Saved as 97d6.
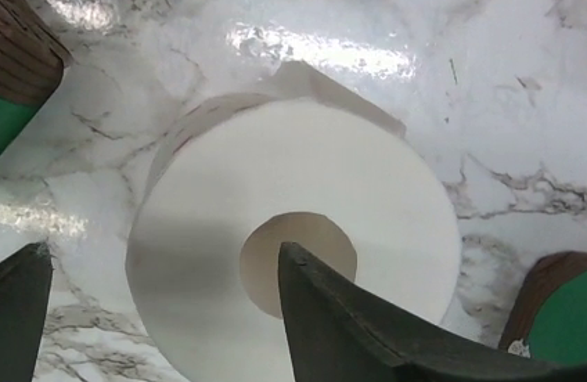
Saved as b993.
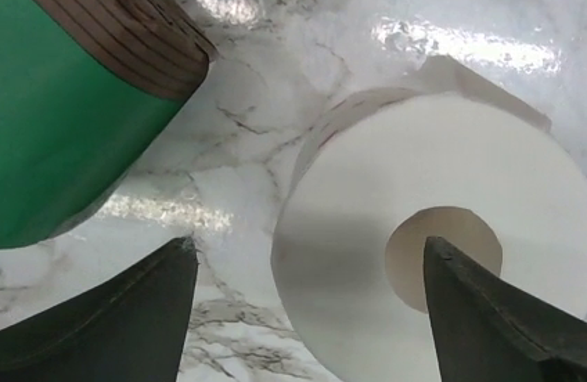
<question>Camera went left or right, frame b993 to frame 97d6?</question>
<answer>right</answer>
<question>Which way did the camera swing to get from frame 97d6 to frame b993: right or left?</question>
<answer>left</answer>
